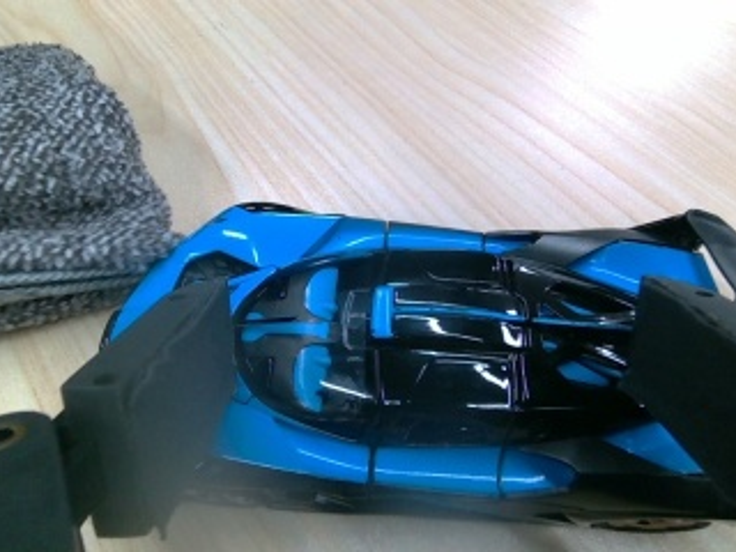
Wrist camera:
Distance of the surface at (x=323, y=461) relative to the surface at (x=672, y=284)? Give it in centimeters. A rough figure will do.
Looks like 7cm.
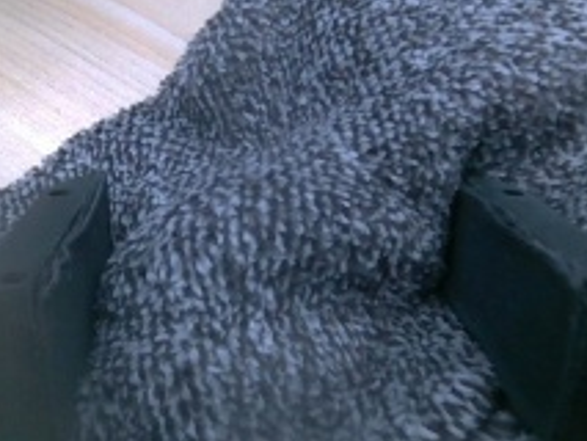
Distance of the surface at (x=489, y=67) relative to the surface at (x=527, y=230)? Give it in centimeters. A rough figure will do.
Looks like 3cm.
